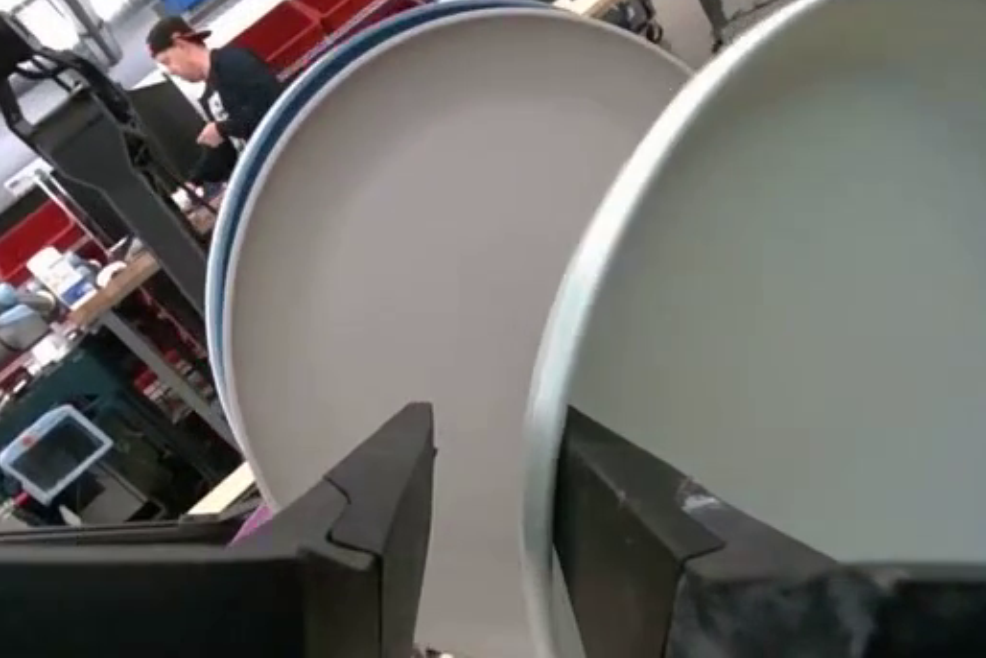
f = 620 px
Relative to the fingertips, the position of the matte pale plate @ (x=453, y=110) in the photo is higher.
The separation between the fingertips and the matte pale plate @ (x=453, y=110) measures 16.4cm.
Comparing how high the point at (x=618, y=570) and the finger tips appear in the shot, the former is lower.
